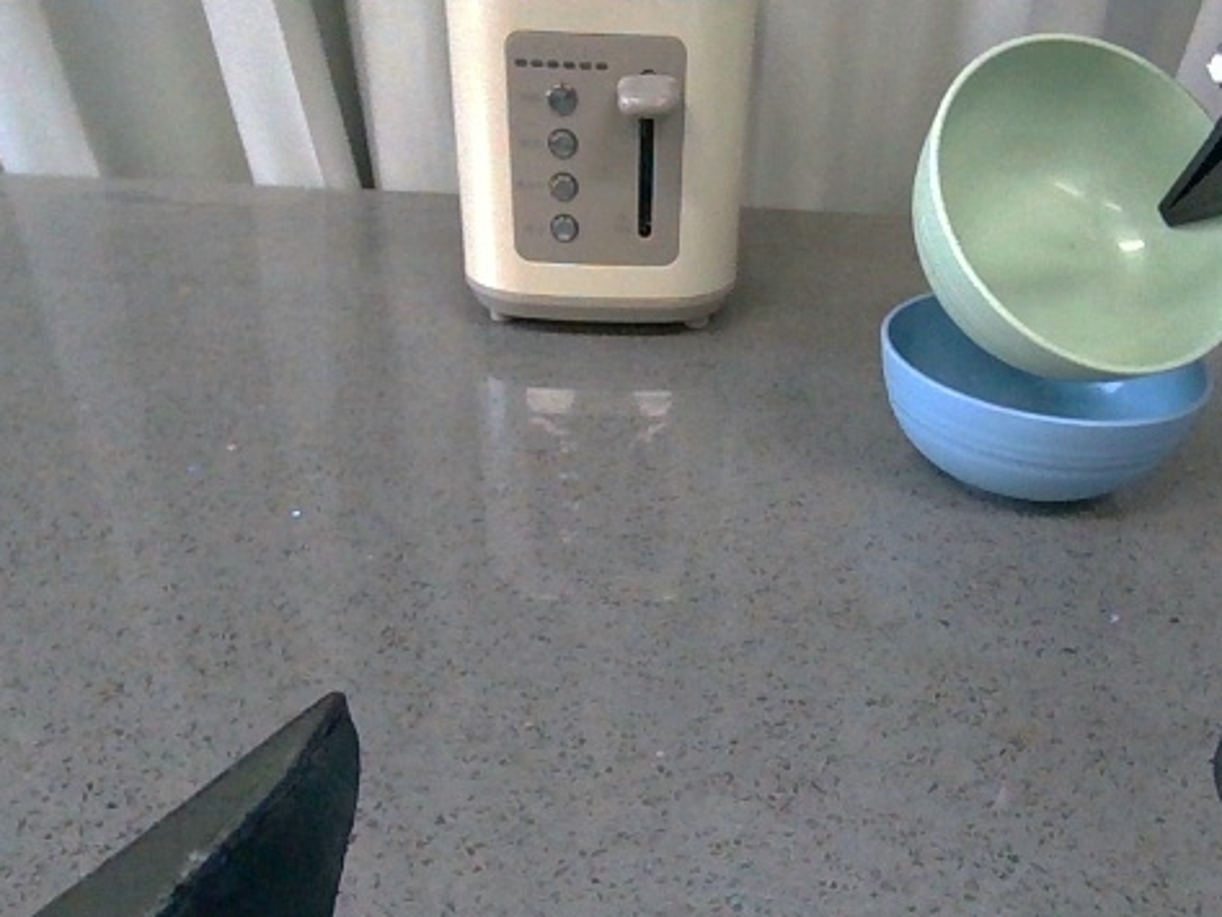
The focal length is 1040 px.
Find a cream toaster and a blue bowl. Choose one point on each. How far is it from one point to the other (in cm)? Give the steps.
Cream toaster: at (598, 42), depth ≈ 47.3 cm
Blue bowl: at (1019, 435), depth ≈ 38.4 cm
Offset across the image ≈ 25.0 cm
Depth offset = 47.3 - 38.4 = 8.9 cm
Straight-line distance = sqrt(offset across the image^2 + depth offset^2) = sqrt(25.0^2 + 8.9^2) = 26.5 cm
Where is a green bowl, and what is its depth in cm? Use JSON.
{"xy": [1057, 145], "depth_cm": 44.4}
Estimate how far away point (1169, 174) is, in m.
0.430
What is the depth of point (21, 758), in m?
0.296
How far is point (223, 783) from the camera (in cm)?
8.4
